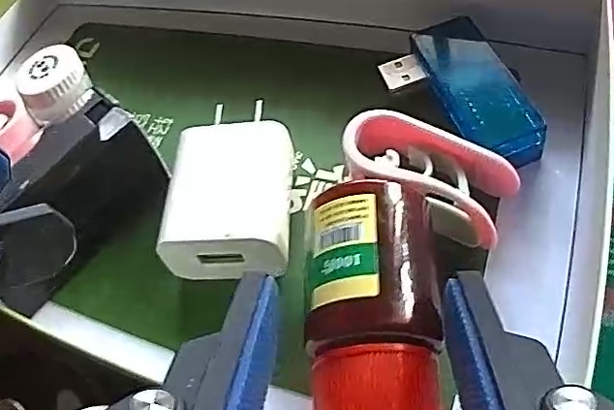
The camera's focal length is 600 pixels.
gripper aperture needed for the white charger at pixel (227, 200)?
32 mm
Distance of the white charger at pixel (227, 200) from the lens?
151 mm
